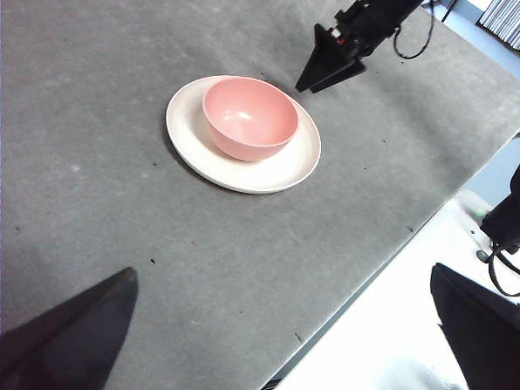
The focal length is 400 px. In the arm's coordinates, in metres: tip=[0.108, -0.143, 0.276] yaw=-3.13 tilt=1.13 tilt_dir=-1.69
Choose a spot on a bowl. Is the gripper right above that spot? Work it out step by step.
Bowl: pixel (253, 119)
Spot straight below the gripper: below the image
Gap right in the image ≈ 0.017 m
Gap up in the image ≈ 0.366 m
Image right, in the arm's axes = (cos(yaw), sin(yaw)) = (cos(-3.13), sin(-3.13)) = (-1.000, -0.012)
Image up, in the arm's axes = (-sin(yaw), cos(yaw)) = (0.012, -1.000)
Move = gap right × image right + gap up × image up = 0.017 × (-1.000, -0.012) + 0.366 × (0.012, -1.000) = (-0.013, -0.366) m
Goal = tip + move = (0.108, -0.143) + (-0.013, -0.366) = (0.095, -0.509) m
Length of the move = √((-0.013)² + (-0.366)²) = 0.366 m
Lined up (within 0.02 m)? 0.366 ≥ 0.02, so no
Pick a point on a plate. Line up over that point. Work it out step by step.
Plate: pixel (290, 167)
Spot straight below the gripper: below the image
Gap right in the image ≈ 0.074 m
Gap up in the image ≈ 0.303 m
Image right, in the arm's axes = (cos(yaw), sin(yaw)) = (cos(-3.13), sin(-3.13)) = (-1.000, -0.012)
Image up, in the arm's axes = (-sin(yaw), cos(yaw)) = (0.012, -1.000)
Move = gap right × image right + gap up × image up = 0.074 × (-1.000, -0.012) + 0.303 × (0.012, -1.000) = (-0.070, -0.304) m
Goal = tip + move = (0.108, -0.143) + (-0.070, -0.304) = (0.038, -0.447) m
Length of the move = √((-0.070)² + (-0.304)²) = 0.312 m
Lined up to begin with (within 0.02 m)? 0.312 ≥ 0.02, so no
